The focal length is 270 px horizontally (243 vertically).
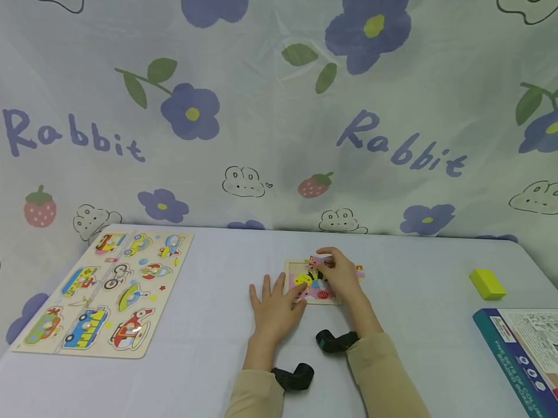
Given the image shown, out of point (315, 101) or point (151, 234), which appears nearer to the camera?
point (315, 101)

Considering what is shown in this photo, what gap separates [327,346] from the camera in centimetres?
43.6

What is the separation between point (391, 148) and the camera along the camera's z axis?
0.485 m

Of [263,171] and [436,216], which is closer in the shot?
[263,171]

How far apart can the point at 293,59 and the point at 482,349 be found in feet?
1.950

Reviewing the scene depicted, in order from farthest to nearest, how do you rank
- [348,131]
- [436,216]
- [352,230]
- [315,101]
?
[352,230] → [436,216] → [348,131] → [315,101]

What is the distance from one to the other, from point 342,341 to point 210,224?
1.330ft

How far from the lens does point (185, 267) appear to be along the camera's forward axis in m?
0.571

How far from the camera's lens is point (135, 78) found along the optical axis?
426 millimetres

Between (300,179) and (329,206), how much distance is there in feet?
0.397

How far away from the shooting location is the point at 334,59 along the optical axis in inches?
14.80

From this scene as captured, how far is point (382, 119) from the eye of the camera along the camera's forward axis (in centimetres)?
45.2

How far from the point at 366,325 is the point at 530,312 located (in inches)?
12.16

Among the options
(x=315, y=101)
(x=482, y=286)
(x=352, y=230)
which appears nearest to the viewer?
(x=315, y=101)

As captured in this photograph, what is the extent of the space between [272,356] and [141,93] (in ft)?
1.667

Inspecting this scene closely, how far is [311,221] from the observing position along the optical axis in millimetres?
661

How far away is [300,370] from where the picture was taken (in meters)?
0.397

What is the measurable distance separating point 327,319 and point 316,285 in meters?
0.077

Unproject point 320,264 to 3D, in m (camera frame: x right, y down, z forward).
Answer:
(0.083, 0.124, 0.540)

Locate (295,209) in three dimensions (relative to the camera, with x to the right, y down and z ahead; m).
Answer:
(0.038, 0.002, 0.618)

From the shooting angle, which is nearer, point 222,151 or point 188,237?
point 222,151

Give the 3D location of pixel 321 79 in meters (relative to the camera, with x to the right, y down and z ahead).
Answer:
(0.062, -0.213, 0.396)

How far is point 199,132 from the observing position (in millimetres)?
490
